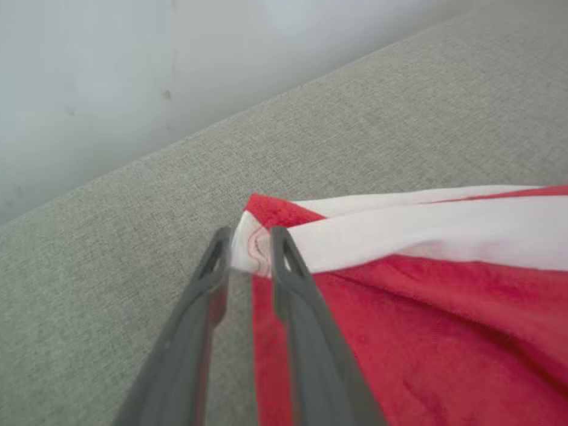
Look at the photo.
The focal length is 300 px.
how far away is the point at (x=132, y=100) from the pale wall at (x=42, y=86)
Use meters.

0.066

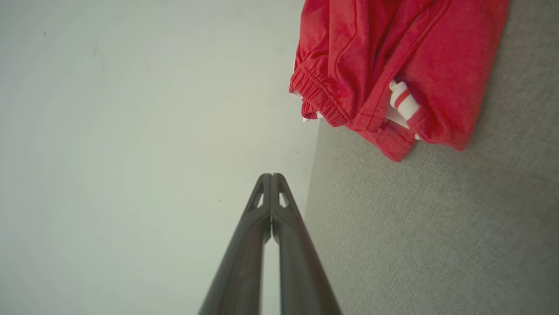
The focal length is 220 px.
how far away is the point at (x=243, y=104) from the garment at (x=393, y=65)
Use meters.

0.460

